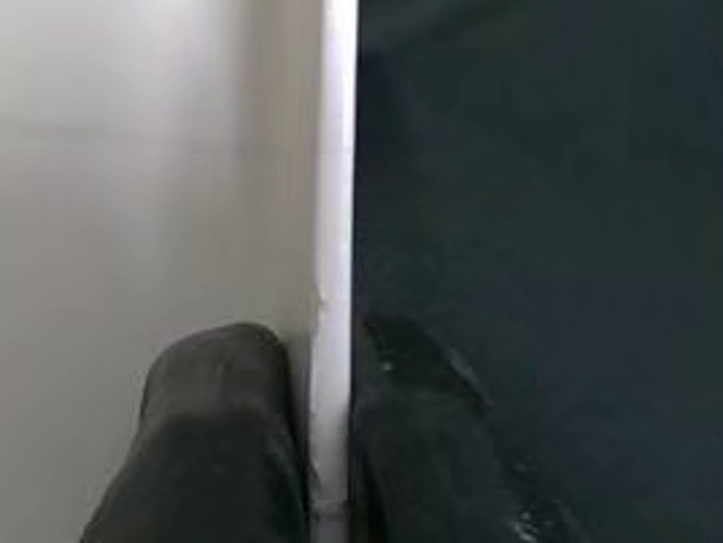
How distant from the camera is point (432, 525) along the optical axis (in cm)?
6.5

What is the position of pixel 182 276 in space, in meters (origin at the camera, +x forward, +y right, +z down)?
(0.152, -0.025, 0.001)

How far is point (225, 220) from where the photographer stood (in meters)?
0.155

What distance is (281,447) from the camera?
2.79 inches

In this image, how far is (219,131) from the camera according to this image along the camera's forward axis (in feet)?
0.530

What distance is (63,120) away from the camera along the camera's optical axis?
6.37 inches

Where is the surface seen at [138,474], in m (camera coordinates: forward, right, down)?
(0.069, -0.014, 0.013)

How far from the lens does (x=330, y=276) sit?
0.276 feet

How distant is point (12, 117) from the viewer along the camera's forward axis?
162mm

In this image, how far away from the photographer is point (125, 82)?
0.165m

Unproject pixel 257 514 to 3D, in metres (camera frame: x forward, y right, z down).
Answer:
(0.064, -0.006, 0.014)

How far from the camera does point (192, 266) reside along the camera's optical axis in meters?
0.153
